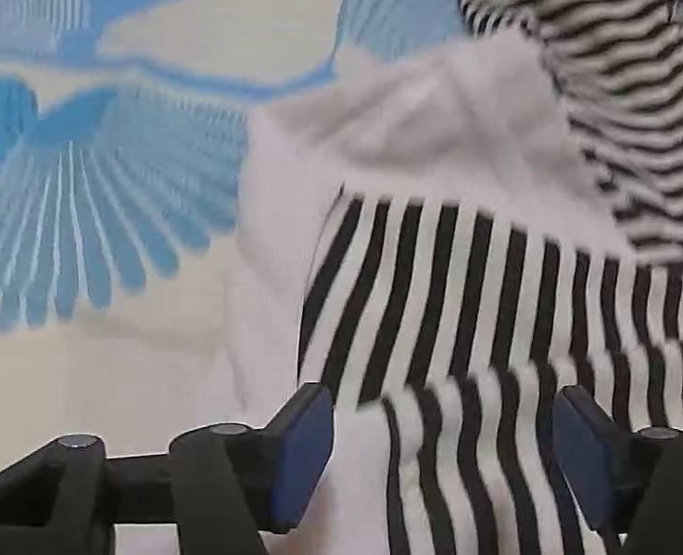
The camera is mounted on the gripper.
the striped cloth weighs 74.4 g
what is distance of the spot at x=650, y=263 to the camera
approx. 29.8 cm
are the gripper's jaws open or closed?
they're open, with a gap between them.
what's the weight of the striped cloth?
74.4 g
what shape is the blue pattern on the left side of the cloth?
it's fan-shaped, with strips spreading out like feathers or petals.
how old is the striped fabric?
can't tell from the photo
